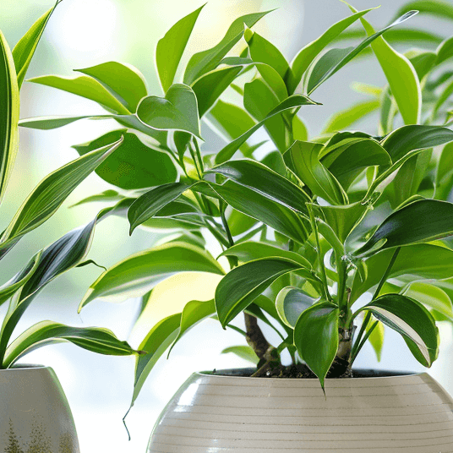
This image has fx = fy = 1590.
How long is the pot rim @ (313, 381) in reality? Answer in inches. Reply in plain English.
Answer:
A ruler laid along the pot rim @ (313, 381) would read about 5.9 inches.
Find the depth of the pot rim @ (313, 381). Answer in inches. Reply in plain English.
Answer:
The pot rim @ (313, 381) has a depth from the camera of 37.8 inches.
